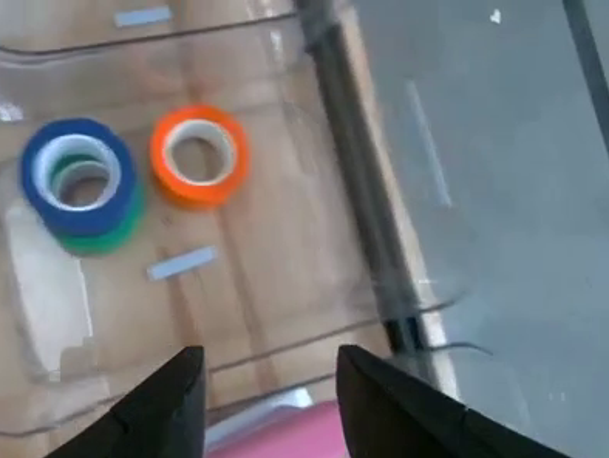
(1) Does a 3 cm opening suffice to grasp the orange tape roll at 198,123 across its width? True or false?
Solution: False
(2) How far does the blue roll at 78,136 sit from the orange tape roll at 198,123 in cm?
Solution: 7.7 cm
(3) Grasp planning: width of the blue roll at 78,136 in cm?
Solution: 6.0 cm
